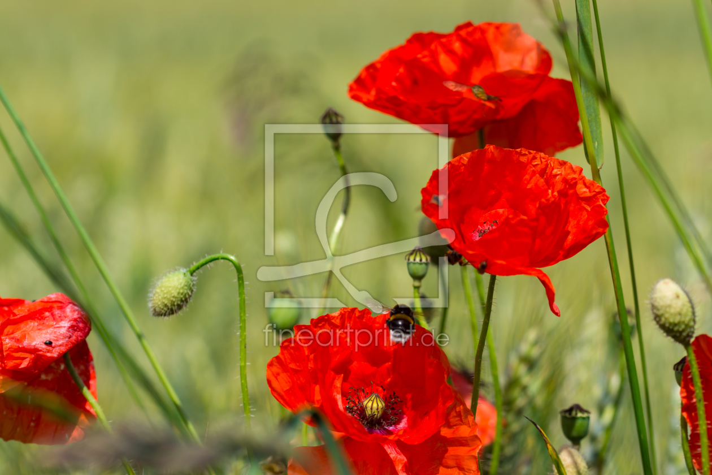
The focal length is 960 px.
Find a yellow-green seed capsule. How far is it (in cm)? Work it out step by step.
Position in the image: (673, 310)
Opposite edges: (660, 280), (687, 344)
Size in pixels = √((687 − 660)² + (344 − 280)²) = 69 px
Real size ≈ 1.9 cm
Distance = focal length × real size ÷ size in pixels = 960 × 1.9 ÷ 69 = 26.4 cm
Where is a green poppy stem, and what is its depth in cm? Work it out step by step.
Position in the image: (242, 325)
Opposite edges: (221, 253), (249, 428)
Size in pixels = √((249 − 221)² + (428 − 253)²) = 177 px
Real size ≈ 5.2 cm
Distance = focal length × real size ÷ size in pixels = 960 × 5.2 ÷ 177 = 28.2 cm
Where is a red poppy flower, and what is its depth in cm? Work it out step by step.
Position in the image: (475, 88)
Opposite edges: (364, 69), (577, 109)
Size in pixels = √((577 − 364)² + (109 − 69)²) = 217 px
Real size ≈ 7.6 cm
Distance = focal length × real size ÷ size in pixels = 960 × 7.6 ÷ 217 = 33.6 cm
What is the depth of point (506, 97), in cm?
32.6
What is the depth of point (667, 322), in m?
0.27
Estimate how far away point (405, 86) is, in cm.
33.4
